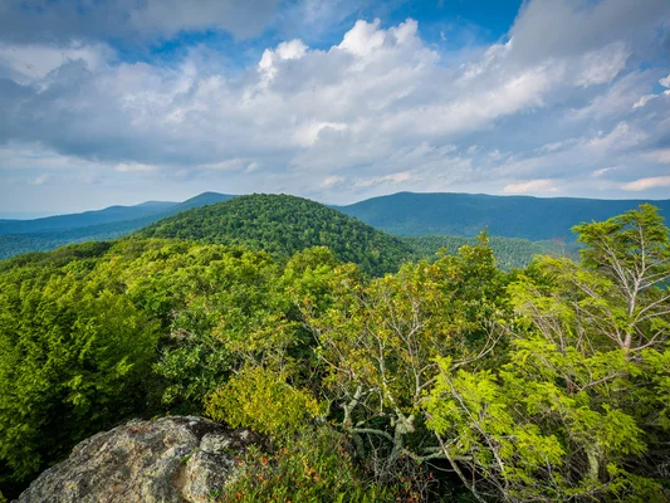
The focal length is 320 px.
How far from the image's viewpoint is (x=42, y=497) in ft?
24.6

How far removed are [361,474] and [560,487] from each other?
4567 mm

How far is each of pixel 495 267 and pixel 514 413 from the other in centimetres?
911

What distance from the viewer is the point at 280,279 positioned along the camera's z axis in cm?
2261

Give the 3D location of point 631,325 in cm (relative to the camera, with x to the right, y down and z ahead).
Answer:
(754, 189, 769)

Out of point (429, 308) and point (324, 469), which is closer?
point (324, 469)

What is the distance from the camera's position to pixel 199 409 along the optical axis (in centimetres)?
1264

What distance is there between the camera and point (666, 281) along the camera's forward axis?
10046 millimetres

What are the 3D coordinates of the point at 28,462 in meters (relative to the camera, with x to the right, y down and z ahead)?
(-10.69, 7.40, 11.46)

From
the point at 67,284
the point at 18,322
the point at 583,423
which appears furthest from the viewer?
the point at 67,284

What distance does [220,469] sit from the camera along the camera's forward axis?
7.27 meters

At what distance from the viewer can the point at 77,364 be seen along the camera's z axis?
501 inches

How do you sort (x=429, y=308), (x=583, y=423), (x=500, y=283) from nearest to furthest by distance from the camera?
1. (x=583, y=423)
2. (x=429, y=308)
3. (x=500, y=283)

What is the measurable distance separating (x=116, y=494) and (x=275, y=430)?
3.63m

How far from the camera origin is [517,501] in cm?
700

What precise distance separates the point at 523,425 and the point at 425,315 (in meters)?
4.51

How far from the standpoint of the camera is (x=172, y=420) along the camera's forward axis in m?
9.23

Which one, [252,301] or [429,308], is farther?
[252,301]

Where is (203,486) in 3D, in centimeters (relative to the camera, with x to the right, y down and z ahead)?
(-281, 506, 689)

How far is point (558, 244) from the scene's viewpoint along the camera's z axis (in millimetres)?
11692

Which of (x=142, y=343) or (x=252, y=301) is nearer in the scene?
(x=142, y=343)

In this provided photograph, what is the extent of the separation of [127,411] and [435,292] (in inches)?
534

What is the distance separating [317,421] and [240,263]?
980 inches
